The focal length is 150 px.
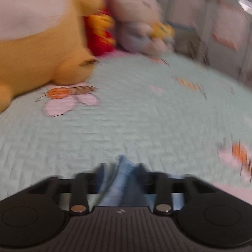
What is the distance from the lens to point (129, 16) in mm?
623

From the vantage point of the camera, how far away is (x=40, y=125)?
7.99 inches

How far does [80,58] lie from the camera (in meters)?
0.322

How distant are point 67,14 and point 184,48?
1.881 metres

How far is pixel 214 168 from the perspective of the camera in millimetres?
185

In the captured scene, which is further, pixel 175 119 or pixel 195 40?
pixel 195 40

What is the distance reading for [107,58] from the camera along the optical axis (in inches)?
23.04

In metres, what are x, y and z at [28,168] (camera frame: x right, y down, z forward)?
(-0.120, 0.052, 0.141)

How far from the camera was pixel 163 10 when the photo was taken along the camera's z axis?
1.476m

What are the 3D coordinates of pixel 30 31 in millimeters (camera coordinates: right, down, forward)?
(-177, -182, 184)

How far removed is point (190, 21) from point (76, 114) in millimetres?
2035

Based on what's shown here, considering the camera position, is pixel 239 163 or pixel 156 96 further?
pixel 156 96

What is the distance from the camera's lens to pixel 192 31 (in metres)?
1.475

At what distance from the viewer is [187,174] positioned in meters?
0.173

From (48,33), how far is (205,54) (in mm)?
1977

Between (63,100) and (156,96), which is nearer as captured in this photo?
(63,100)

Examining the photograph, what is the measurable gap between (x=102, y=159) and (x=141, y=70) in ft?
1.336
